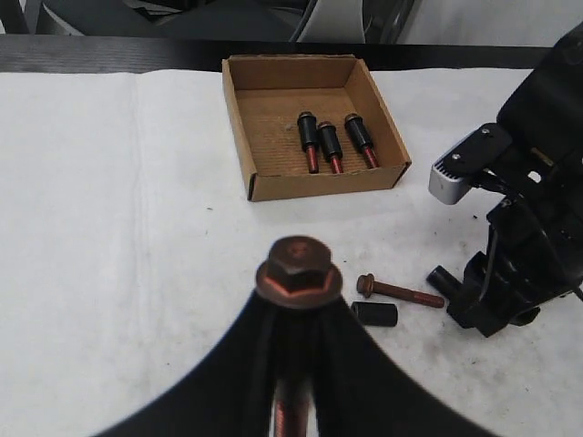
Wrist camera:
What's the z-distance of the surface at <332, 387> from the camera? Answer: The estimated depth of the surface at <332, 387> from the camera is 0.082 m.
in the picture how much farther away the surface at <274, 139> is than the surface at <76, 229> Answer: Relative to the surface at <76, 229>, the surface at <274, 139> is further back by 0.097 m.
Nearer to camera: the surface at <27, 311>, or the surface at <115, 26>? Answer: Comparing how far the surface at <27, 311> and the surface at <115, 26> are from the camera, the nearer is the surface at <27, 311>.
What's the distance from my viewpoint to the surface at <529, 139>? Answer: The surface at <529, 139> appears at a camera distance of 0.272 m.
